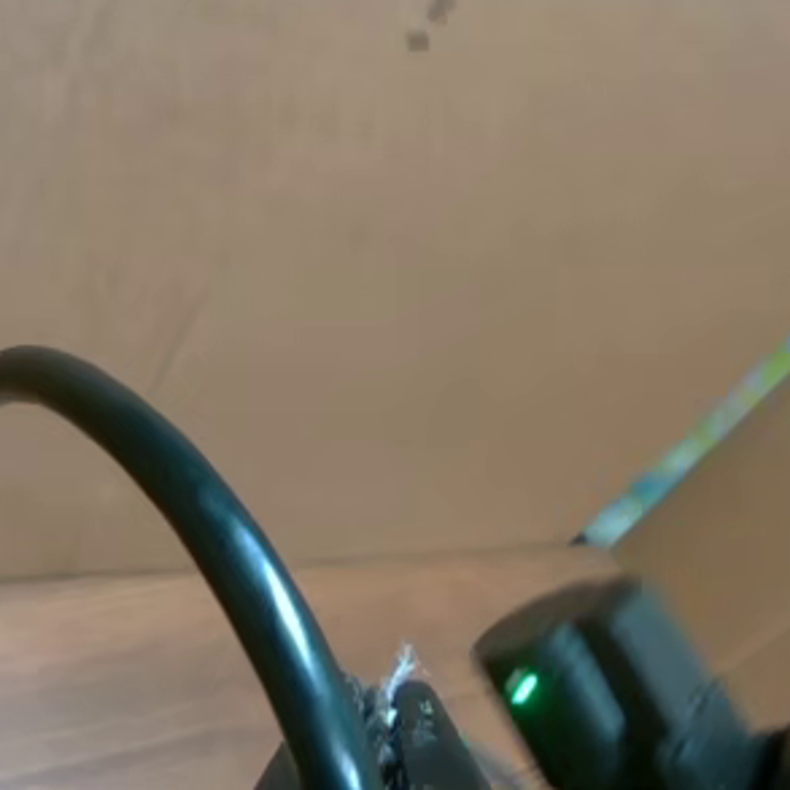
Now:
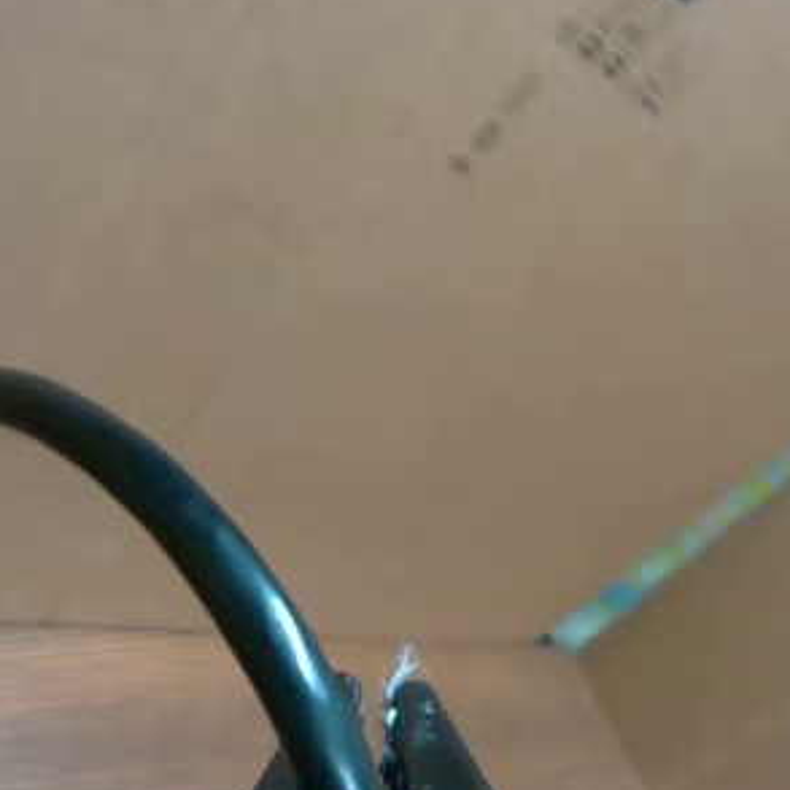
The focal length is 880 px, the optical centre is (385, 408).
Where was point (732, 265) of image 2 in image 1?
[730, 122]
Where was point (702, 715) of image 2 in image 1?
[744, 598]
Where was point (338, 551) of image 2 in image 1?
[350, 471]
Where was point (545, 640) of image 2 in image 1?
[579, 539]
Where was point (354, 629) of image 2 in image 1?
[380, 549]
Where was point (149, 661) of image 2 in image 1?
[173, 602]
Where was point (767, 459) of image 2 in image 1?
out of view
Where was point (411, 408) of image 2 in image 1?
[403, 315]
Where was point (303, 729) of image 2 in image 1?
on the gripper
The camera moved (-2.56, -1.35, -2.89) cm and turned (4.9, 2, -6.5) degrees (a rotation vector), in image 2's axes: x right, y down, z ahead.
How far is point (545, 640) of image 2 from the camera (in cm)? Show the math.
Same point in image 1: (579, 539)
Lens distortion: small
With the camera's turn undone = (579, 539) rotated by (-4.9, -2, 6.5) degrees = (530, 636)
Disparity in x = 530 - 545 = -15 px
Pixels from centre = 530 - 385 = 145 px
Depth = (focal length * move right - pixels from centre * move ahead) / disparity = (880 * (-2.56) - 145 * (-2.89)) / (-15) = (-2252.8 - (-419.05)) / (-15) = -1833.75 / (-15) = 122.2 cm
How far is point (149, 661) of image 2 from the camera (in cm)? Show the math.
Same point in image 1: (173, 602)
Lens distortion: small
With the camera's turn undone = (173, 602) rotated by (-4.9, -2, 6.5) degrees = (110, 657)
Disparity in x = 110 - 149 = -39 px
Pixels from centre = 110 - 385 = -275 px
Depth = (focal length * move right - pixels from centre * move ahead) / disparity = (880 * (-2.56) - (-275) * (-2.89)) / (-39) = (-2252.8 - 794.75) / (-39) = -3047.55 / (-39) = 78.1 cm
